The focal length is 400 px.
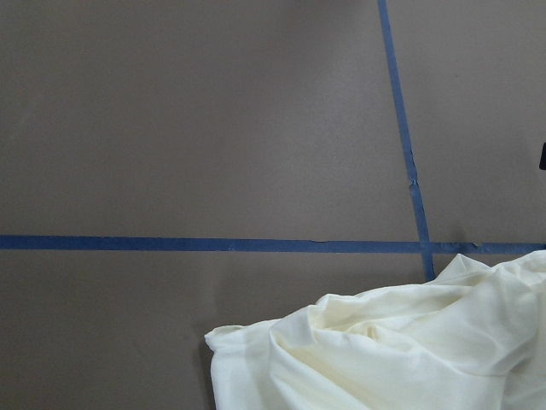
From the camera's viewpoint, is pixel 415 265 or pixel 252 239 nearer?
pixel 252 239

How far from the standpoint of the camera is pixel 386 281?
0.33 m

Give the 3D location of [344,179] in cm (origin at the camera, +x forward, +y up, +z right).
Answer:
(35.0, 2.4, 6.2)

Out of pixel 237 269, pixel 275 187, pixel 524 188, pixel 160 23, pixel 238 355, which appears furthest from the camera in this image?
pixel 524 188

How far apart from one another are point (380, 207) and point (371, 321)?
0.327 ft

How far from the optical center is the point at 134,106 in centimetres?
33.2

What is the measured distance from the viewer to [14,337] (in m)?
0.26

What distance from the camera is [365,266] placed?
32.7 centimetres

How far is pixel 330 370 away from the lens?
28.1 cm

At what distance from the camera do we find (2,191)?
0.29 meters

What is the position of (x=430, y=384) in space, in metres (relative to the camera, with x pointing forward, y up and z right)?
(0.298, -0.133, 0.118)

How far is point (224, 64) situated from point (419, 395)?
0.32 m

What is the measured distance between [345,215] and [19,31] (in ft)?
1.04

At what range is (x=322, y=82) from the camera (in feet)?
1.25

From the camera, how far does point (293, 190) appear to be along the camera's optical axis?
1.102 ft

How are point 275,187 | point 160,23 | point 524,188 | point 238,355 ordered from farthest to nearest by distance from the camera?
point 524,188, point 160,23, point 275,187, point 238,355

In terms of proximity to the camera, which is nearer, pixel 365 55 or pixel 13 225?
pixel 13 225

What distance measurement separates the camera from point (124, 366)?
265 mm

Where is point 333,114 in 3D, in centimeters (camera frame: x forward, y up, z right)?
(37.1, 8.7, 5.6)

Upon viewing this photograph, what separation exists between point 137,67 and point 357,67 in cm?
20.8

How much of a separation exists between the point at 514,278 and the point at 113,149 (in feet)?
1.15

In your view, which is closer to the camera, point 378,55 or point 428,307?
point 428,307

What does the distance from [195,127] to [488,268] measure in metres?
0.28
